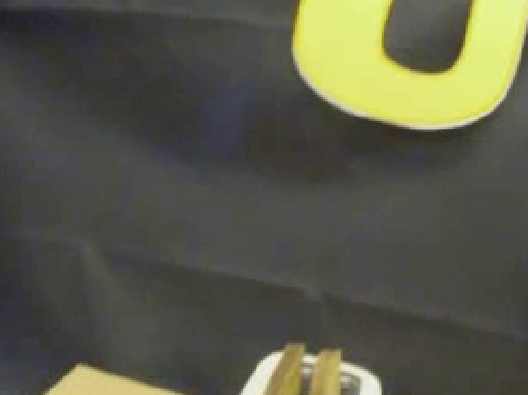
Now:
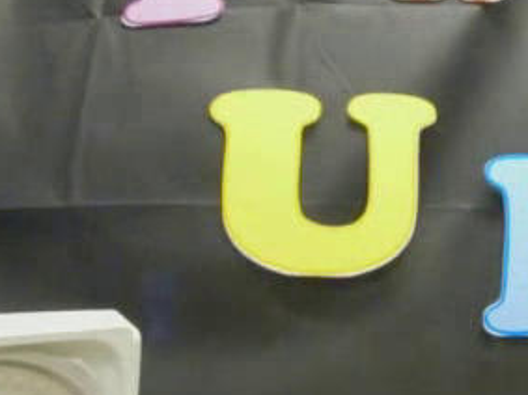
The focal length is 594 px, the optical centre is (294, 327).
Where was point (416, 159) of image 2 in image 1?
[525, 23]
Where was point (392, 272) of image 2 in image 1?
[472, 136]
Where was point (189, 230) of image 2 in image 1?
[255, 52]
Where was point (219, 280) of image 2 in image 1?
[282, 113]
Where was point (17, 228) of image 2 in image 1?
[67, 35]
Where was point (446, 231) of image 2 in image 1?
out of view
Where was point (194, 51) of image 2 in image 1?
out of view
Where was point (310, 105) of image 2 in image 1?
out of view
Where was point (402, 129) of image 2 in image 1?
out of view
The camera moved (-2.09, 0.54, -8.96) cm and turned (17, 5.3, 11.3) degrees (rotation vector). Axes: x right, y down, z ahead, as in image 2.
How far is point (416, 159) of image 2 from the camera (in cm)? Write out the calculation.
Match in image 1: (525, 23)
Lens distortion: too large to triangulate
Estimated depth ≈ 89.2 cm
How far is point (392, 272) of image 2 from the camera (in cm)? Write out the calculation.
Match in image 1: (472, 136)
Lens distortion: too large to triangulate
Estimated depth ≈ 90.5 cm
